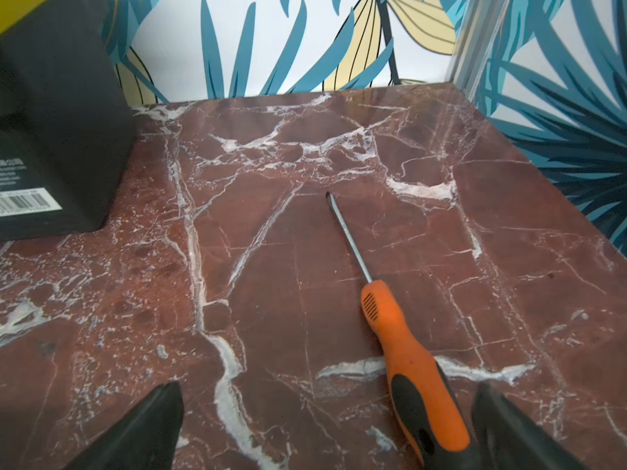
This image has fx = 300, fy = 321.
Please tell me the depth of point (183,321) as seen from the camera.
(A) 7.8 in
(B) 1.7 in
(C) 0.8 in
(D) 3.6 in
A

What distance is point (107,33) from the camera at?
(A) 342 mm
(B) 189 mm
A

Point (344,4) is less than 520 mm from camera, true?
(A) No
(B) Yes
B

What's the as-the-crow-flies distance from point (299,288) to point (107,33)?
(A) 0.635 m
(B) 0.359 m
B

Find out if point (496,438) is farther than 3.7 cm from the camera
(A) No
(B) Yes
B

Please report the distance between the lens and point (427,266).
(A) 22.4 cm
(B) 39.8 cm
A

